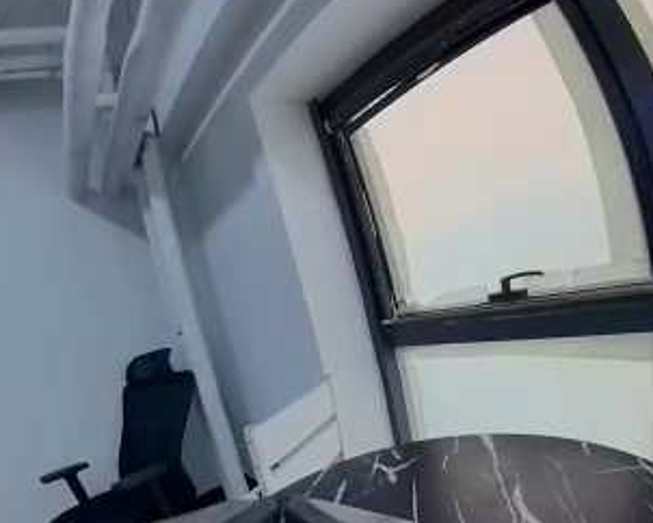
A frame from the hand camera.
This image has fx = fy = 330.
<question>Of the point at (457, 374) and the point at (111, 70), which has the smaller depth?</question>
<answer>point at (457, 374)</answer>
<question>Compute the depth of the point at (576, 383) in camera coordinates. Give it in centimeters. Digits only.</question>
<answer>75</answer>
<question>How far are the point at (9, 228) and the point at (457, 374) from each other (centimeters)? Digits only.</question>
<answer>226</answer>
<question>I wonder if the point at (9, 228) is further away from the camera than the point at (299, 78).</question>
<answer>yes</answer>
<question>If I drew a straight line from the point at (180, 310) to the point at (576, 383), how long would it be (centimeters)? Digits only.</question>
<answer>151</answer>
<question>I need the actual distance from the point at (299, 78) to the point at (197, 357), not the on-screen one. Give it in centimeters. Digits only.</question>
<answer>121</answer>
